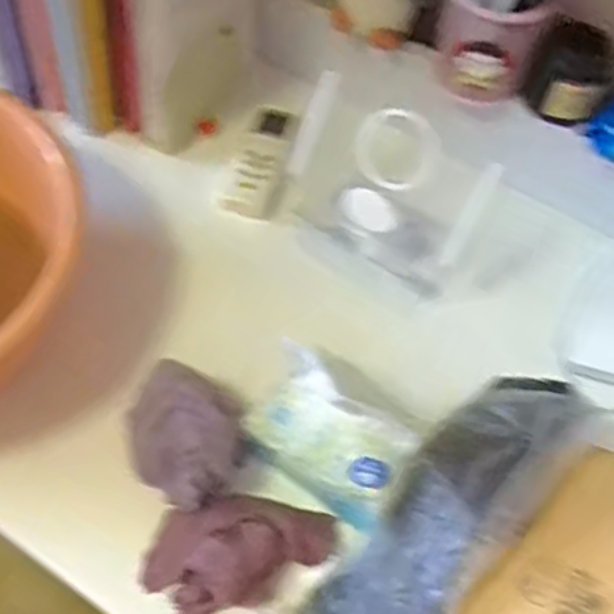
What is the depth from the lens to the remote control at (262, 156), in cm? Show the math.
Edges: (279, 108), (239, 215)
True size across the line of sight: about 10.8 cm
Apparent size = sqrt((279 - 239)^2 + (215 - 108)^2) = 114 px
Focal length: about 840 px
Distance = focal length * true size / apparent size = 840 * 10.8 / 114 = 79.6 cm
